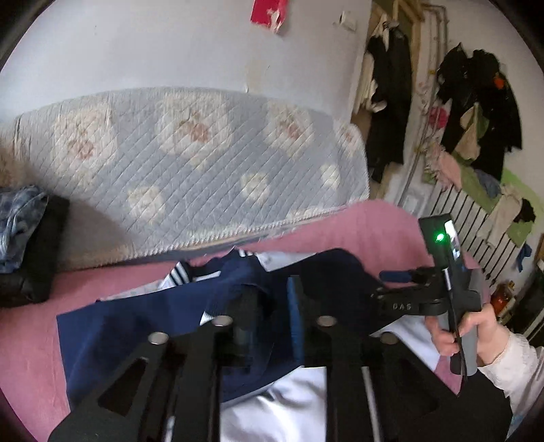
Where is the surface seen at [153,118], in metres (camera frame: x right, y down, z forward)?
(-0.269, -0.250, 0.378)

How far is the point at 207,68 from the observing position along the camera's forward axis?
17.51 inches

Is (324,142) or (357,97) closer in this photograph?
(324,142)

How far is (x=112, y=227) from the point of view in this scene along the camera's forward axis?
0.366 metres

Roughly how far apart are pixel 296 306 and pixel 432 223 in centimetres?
17.1

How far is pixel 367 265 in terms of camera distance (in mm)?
460

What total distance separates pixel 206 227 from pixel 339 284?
32.0cm

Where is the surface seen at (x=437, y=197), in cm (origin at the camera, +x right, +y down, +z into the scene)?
(121.1, -21.6, 115.0)

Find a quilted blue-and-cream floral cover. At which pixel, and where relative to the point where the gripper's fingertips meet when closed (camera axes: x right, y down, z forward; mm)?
[190,160], offset (-190, -193, 325)

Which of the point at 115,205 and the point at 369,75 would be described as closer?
the point at 115,205

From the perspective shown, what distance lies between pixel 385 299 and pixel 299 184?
0.496m

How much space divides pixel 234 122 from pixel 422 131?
151.4 centimetres

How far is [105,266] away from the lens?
0.332m

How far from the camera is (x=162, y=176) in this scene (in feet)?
1.400

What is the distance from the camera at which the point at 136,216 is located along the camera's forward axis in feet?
1.310

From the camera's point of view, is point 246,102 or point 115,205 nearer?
point 115,205

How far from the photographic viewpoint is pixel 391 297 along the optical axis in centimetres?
18.5

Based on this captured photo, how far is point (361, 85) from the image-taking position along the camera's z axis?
77.6 cm
